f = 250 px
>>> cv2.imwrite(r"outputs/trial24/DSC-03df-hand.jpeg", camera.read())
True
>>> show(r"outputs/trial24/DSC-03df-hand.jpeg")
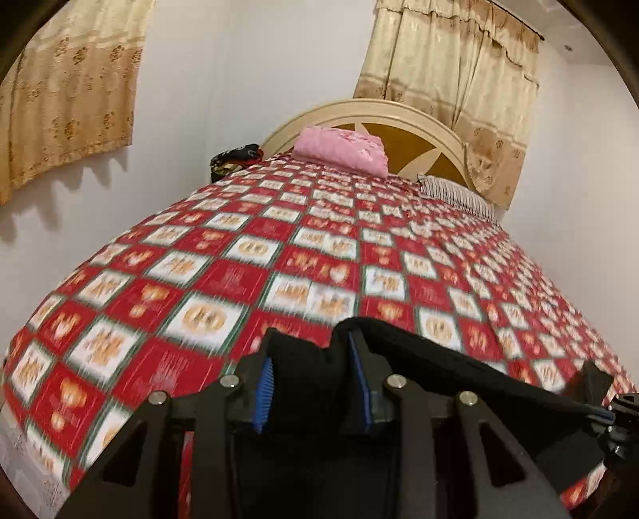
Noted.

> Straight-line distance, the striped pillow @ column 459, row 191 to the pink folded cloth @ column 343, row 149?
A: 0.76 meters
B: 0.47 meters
A: 0.76 meters
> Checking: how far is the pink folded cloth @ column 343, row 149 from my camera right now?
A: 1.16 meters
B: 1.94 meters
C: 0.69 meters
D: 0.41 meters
A: 1.16 meters
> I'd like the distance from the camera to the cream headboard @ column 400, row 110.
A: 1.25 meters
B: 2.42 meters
A: 1.25 meters
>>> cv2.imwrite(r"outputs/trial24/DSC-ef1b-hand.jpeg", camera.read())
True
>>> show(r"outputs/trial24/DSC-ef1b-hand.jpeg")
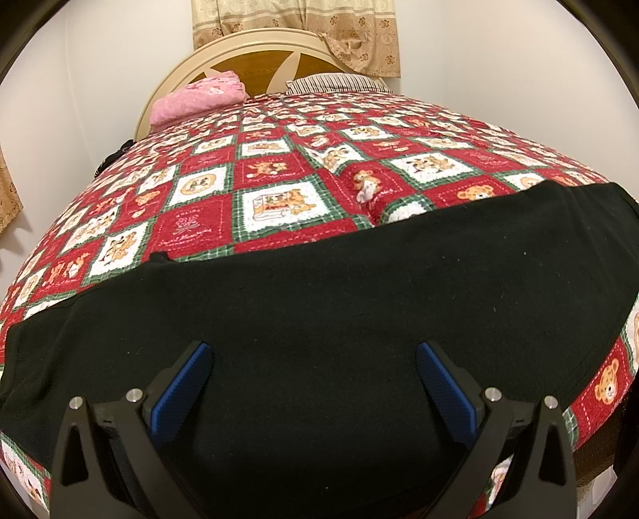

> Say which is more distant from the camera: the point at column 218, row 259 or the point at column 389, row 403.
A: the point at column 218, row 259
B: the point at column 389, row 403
A: the point at column 218, row 259
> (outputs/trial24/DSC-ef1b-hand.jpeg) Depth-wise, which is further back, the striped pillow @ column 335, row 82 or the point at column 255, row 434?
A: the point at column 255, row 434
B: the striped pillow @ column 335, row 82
B: the striped pillow @ column 335, row 82
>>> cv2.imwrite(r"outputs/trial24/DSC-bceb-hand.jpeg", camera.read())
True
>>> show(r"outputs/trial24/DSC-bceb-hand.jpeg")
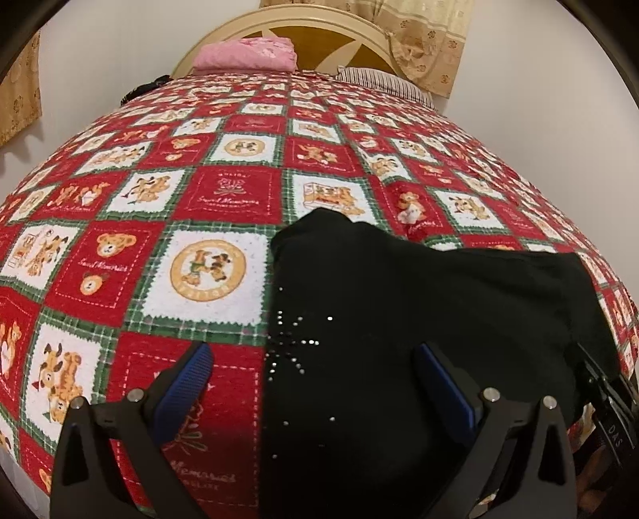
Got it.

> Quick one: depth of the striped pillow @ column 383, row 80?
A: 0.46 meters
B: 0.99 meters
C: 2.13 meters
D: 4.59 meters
B: 0.99 meters
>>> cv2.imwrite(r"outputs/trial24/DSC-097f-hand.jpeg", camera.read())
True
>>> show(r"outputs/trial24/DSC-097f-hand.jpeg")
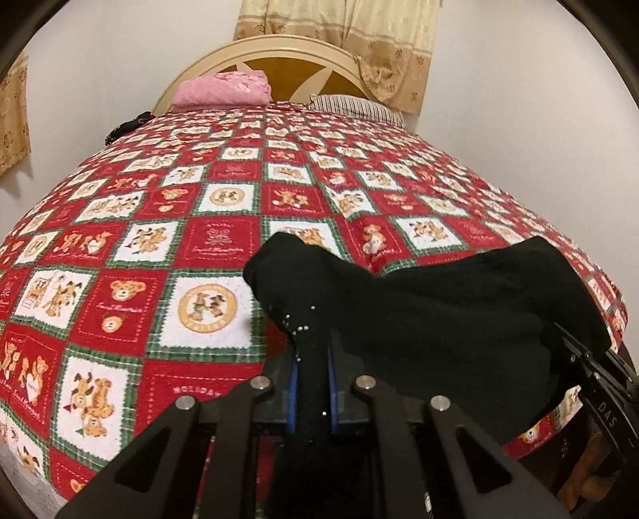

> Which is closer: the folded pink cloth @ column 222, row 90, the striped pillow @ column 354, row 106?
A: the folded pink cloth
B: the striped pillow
A: the folded pink cloth
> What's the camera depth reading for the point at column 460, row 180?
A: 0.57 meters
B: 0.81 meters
A: 0.57 meters
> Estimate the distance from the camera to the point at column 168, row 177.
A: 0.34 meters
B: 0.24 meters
A: 0.34 meters
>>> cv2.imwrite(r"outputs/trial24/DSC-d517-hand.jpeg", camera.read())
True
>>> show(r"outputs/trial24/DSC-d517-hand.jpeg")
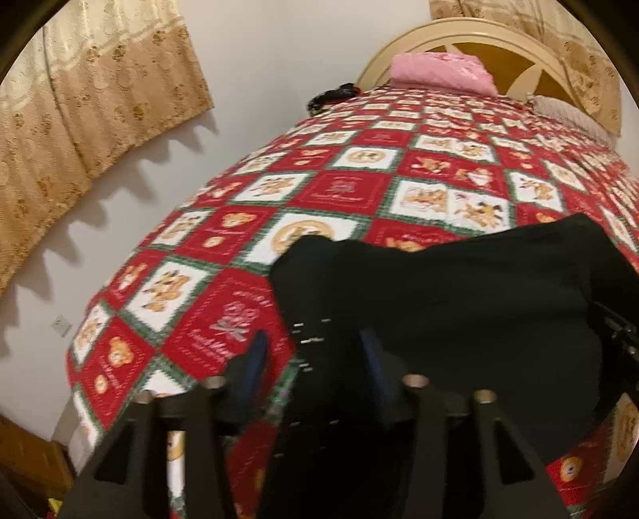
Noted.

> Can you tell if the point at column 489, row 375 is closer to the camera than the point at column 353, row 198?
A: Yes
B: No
A: Yes
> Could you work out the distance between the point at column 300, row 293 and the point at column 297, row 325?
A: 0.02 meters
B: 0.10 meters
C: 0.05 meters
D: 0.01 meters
A: 0.02 meters
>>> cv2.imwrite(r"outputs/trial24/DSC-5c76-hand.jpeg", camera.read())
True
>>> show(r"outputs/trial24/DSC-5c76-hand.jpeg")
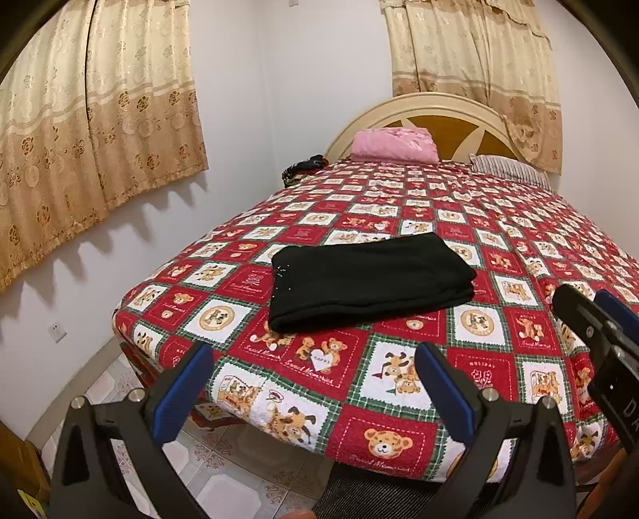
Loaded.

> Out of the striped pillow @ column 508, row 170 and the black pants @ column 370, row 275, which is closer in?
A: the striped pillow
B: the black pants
B: the black pants
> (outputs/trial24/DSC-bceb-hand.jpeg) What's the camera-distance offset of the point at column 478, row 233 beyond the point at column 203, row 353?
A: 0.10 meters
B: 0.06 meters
A: 0.10 meters
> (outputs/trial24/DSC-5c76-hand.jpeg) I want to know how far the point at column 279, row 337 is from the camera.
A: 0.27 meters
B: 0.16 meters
A: 0.27 meters
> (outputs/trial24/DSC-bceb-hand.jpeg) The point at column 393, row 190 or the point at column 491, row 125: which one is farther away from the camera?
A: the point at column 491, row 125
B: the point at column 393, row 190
A: the point at column 491, row 125
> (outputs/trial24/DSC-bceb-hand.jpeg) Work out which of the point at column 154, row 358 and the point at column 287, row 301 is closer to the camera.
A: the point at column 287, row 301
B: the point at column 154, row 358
B: the point at column 154, row 358
